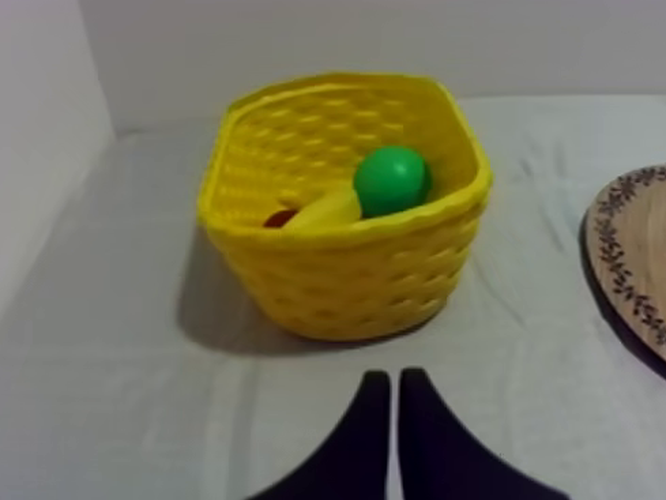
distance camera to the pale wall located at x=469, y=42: 23 inches.
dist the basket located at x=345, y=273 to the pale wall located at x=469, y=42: 17 inches.
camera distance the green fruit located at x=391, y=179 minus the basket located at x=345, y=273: 4 inches.
